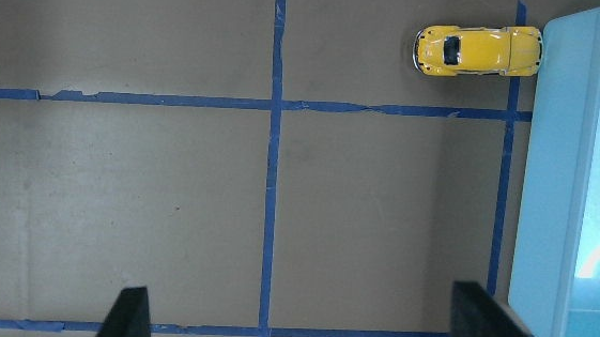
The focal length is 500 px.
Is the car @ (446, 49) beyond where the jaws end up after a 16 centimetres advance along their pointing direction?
Yes.
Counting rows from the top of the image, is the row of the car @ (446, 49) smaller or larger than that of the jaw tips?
Smaller.
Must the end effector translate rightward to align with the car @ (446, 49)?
Yes.
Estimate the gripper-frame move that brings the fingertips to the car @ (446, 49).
16.0 centimetres right, 8.6 centimetres up, 31.3 centimetres forward.
